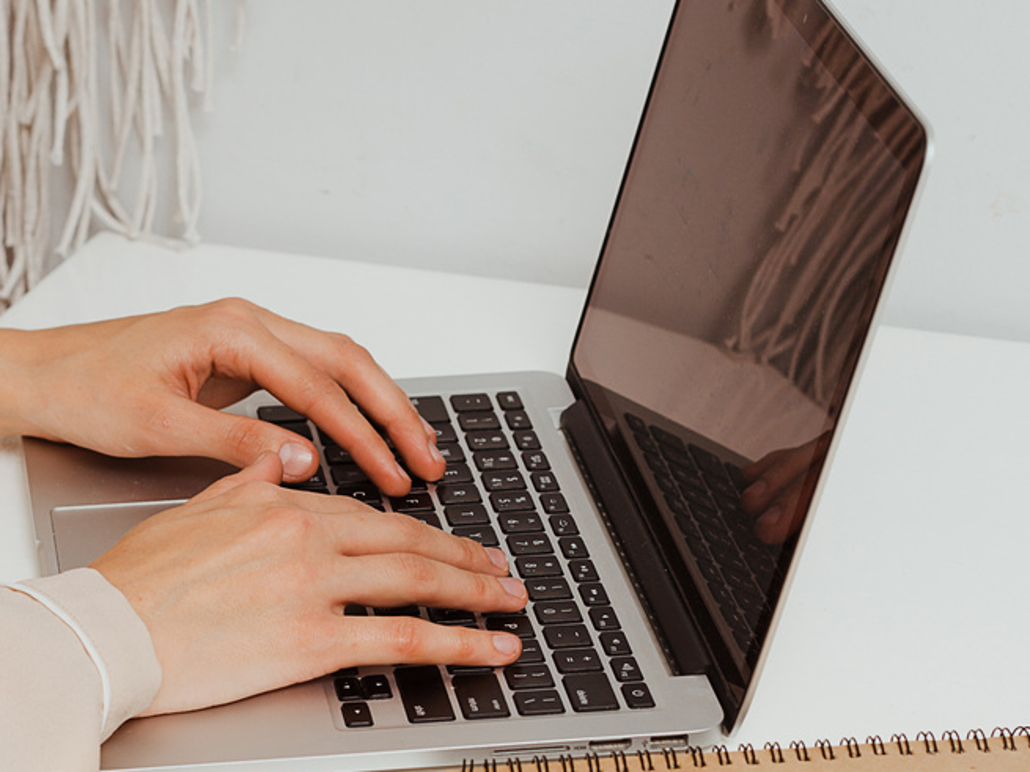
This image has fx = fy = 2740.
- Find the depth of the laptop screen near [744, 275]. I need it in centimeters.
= 98.8
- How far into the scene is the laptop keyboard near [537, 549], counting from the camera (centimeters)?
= 101.4
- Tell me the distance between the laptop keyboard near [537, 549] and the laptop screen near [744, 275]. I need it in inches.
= 5.0
